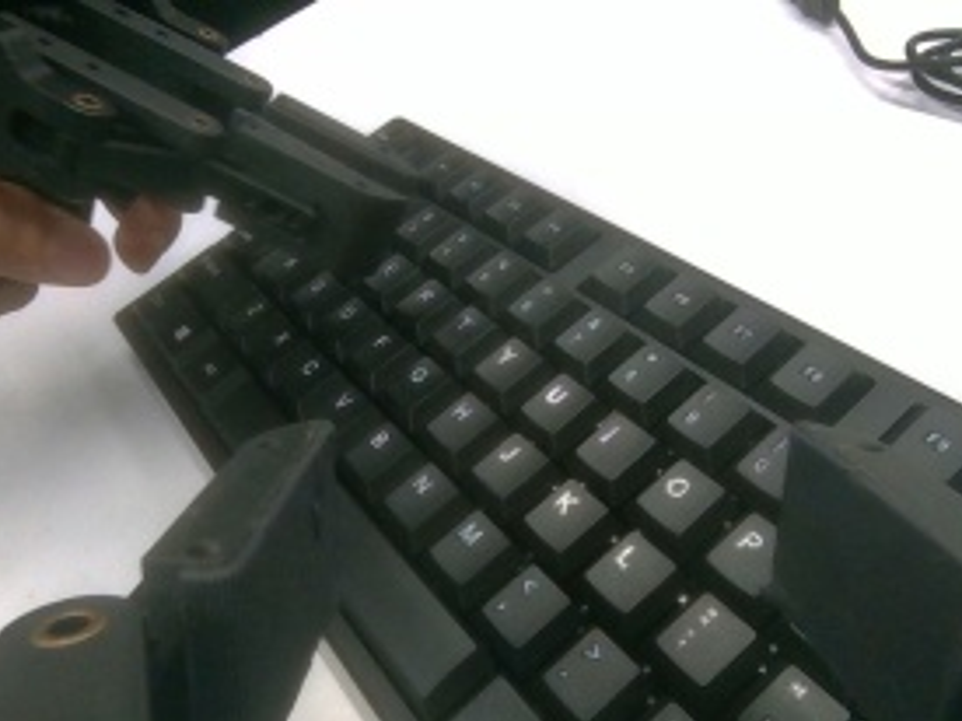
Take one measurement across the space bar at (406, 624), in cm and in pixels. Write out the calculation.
Physical span ≈ 1.6 cm
Edges: (373, 652), (435, 600)
Apparent span = √((435 - 373)² + (652 - 600)²) = 81 px
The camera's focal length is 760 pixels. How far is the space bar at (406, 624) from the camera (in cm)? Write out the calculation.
Depth = focal length · physical span / apparent span = 760 · 1.6 / 81 = 15.0 cm
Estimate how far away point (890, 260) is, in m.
0.208
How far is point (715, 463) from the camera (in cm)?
15.9
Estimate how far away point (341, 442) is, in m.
0.192
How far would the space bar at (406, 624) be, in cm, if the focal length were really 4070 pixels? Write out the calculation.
Depth = focal length · physical span / apparent span = 4070 · 1.6 / 81 = 80.4 cm
